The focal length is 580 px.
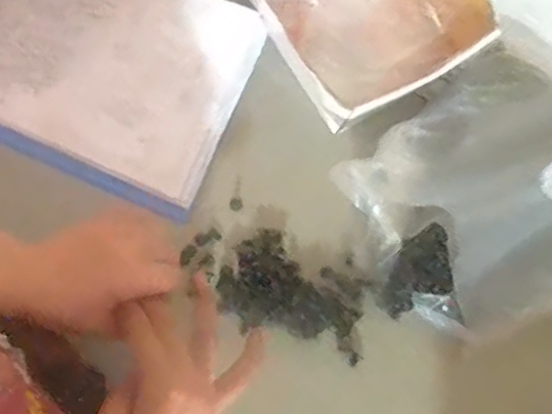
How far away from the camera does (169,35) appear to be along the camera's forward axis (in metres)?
0.576

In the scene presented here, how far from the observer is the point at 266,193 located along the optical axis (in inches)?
22.37

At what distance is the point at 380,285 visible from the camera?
557 mm

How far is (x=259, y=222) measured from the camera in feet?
1.840

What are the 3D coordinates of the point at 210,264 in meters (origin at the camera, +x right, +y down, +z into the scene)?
(-0.061, 0.053, 0.535)

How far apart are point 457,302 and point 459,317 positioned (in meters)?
0.013

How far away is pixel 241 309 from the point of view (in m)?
0.532

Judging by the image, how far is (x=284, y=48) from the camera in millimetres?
590

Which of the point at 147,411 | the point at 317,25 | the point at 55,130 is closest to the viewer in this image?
the point at 147,411

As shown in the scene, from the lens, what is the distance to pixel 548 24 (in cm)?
69.2

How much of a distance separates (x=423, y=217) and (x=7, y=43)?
0.415 m

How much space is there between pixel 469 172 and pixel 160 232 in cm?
28.1

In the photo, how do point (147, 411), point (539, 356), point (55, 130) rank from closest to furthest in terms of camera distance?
1. point (147, 411)
2. point (55, 130)
3. point (539, 356)

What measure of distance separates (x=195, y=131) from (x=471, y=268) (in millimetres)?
271

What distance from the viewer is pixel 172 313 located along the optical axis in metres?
0.415

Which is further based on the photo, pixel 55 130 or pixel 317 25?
pixel 317 25

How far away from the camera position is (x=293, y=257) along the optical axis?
562mm

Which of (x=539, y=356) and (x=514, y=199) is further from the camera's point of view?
(x=539, y=356)

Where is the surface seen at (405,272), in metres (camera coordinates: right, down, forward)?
(0.107, 0.058, 0.563)

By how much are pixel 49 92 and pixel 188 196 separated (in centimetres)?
17.2

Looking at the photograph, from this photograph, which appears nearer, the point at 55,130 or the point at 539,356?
the point at 55,130

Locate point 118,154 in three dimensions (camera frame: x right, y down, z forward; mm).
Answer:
(-151, -51, 545)

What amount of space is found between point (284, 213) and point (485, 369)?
0.461 metres
